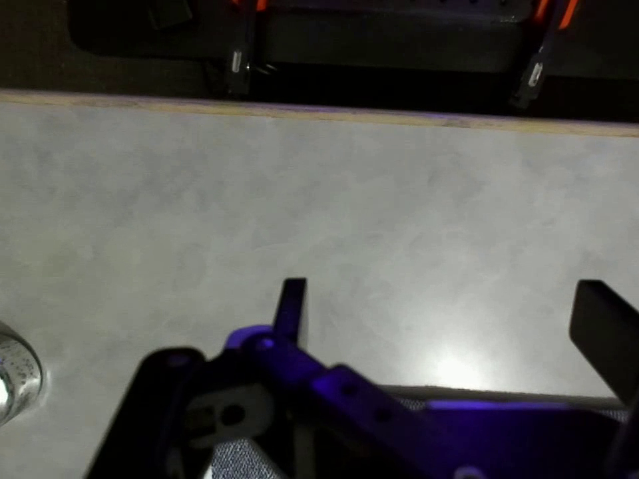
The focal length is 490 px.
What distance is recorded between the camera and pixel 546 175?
41.2cm

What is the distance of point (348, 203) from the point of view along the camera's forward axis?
0.433 m

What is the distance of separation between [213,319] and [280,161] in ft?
0.521

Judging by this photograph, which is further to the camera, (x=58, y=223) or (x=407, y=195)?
(x=58, y=223)

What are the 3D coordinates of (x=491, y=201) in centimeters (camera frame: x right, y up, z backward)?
(15.1, 3.3, -42.0)

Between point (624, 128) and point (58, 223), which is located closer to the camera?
point (624, 128)

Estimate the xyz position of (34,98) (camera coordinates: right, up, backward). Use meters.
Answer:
(-0.249, 0.124, -0.449)

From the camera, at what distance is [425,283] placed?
1.427 feet

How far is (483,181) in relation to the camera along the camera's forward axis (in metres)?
0.418

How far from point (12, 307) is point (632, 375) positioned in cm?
51.4

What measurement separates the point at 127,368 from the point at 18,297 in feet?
0.395

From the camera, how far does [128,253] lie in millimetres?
461

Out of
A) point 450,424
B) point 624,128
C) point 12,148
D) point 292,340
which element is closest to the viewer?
point 450,424

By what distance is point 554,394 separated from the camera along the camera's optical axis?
434 mm

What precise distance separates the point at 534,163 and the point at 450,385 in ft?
0.704

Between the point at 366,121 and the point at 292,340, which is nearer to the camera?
the point at 292,340

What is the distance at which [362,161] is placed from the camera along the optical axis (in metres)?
0.427

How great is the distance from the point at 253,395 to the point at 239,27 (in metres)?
0.392

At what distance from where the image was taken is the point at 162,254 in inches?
18.00

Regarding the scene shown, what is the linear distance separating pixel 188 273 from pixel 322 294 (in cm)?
12.4

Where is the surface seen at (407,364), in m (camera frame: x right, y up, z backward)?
(0.081, -0.115, -0.446)

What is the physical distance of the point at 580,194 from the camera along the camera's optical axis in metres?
0.411

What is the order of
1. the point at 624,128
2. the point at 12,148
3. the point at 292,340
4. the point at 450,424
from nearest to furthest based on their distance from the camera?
the point at 450,424, the point at 292,340, the point at 624,128, the point at 12,148
